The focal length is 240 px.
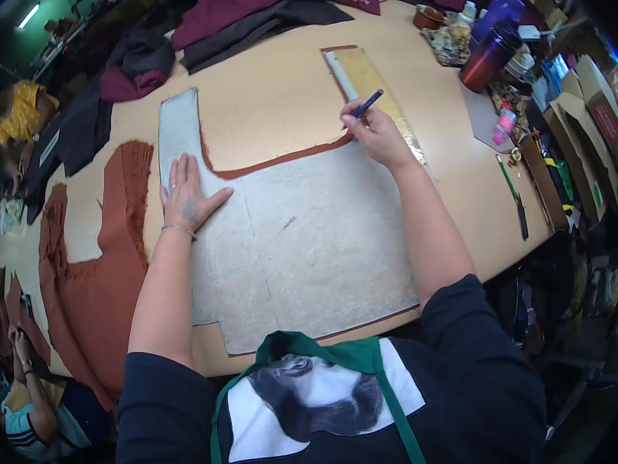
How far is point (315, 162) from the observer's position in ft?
1.22

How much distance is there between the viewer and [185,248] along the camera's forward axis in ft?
1.02

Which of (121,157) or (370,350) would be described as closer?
(370,350)

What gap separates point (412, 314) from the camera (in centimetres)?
33.5

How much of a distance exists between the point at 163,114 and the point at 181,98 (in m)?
0.05

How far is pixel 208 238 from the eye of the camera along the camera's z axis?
0.36 m

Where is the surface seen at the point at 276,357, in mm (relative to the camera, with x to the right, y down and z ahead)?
(-44, 178, 304)

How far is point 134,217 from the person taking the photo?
339 millimetres

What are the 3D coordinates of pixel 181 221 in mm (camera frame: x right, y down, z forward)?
(-192, -16, 321)

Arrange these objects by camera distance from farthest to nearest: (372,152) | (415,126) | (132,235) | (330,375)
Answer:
(415,126), (132,235), (372,152), (330,375)

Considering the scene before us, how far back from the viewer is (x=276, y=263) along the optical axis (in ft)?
1.16

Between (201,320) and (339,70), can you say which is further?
(339,70)

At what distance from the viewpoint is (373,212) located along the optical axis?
14.20 inches

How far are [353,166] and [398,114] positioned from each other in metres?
0.15

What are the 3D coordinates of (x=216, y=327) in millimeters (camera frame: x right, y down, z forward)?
(-146, 152, 338)

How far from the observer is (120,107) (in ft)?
1.30

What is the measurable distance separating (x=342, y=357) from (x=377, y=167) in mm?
289

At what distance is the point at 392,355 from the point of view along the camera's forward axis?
209 mm

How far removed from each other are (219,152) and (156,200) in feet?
0.48

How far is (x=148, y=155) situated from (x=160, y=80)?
0.20 metres

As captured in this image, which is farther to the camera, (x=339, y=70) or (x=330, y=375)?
(x=339, y=70)

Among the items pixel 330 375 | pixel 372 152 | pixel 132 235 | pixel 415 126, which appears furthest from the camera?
pixel 415 126

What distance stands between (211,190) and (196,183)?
0.090ft
